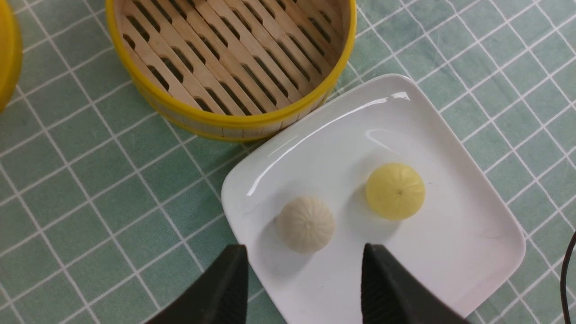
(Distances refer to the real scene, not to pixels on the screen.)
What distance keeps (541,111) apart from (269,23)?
0.313 m

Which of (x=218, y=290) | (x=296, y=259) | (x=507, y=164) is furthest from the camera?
(x=507, y=164)

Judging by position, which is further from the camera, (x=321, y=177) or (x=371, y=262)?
(x=321, y=177)

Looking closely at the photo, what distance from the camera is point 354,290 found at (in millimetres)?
385

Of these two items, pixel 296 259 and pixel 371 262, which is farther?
pixel 296 259

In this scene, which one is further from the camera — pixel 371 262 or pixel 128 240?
pixel 128 240

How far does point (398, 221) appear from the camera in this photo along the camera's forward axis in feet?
1.328

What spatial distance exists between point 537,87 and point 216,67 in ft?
1.164

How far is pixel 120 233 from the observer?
1.235 ft

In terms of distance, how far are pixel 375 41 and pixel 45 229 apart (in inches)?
14.85

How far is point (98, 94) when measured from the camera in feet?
1.307

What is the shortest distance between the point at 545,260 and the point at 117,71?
18.64 inches

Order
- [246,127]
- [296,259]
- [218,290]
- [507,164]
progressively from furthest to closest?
1. [507,164]
2. [296,259]
3. [246,127]
4. [218,290]

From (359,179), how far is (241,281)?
1.032ft

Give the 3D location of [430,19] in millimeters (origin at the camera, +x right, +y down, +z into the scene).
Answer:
(157, -166, 459)

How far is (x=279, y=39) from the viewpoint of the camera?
40.4 centimetres

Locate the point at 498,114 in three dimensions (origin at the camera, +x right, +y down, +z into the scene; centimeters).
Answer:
(22.7, -5.7, 44.6)

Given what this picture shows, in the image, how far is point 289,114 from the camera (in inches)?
14.08

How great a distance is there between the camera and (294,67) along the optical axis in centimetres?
40.1

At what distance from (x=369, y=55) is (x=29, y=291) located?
0.399 meters

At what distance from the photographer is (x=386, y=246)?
39.8cm

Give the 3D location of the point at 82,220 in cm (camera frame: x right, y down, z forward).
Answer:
(-19.1, 4.9, 37.5)

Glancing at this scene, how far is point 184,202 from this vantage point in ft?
1.274
